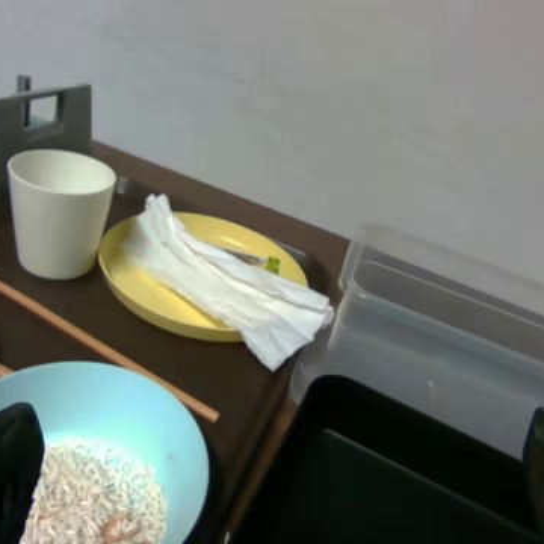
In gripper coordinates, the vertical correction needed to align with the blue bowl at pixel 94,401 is 10.5 cm down.
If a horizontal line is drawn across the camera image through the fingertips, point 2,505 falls below it.
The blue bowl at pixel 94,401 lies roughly 20.2 cm from the fingertips.
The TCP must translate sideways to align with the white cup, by 15.0 cm left.
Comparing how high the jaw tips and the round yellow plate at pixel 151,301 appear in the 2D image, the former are lower.
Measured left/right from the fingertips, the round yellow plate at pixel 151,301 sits 10.3 cm left.
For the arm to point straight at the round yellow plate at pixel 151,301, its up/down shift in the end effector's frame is 11.7 cm down.
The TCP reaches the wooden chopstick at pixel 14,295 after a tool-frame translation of 19.4 cm left, 9.5 cm down and 24.5 cm forward.
